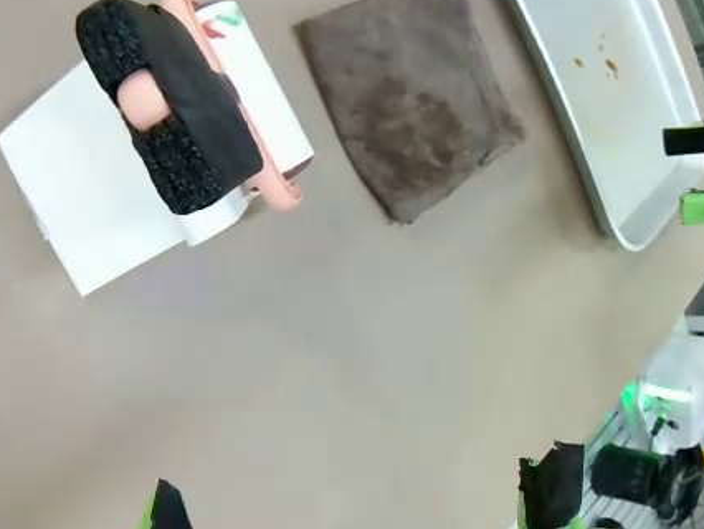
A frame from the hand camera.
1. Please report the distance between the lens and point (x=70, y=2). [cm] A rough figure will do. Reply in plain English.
About 31 cm from the camera.
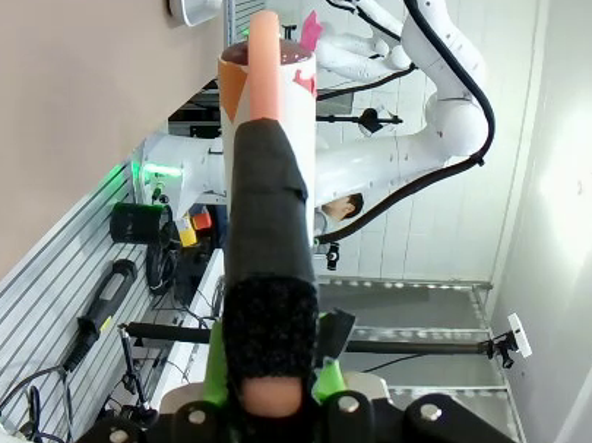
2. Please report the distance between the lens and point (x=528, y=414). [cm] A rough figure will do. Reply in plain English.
About 343 cm from the camera.
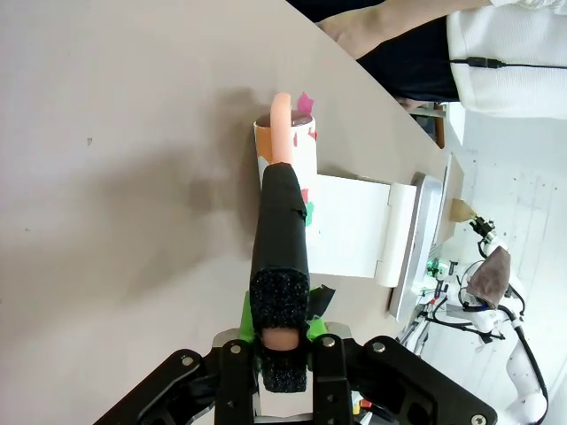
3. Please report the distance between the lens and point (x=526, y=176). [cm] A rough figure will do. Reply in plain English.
About 311 cm from the camera.
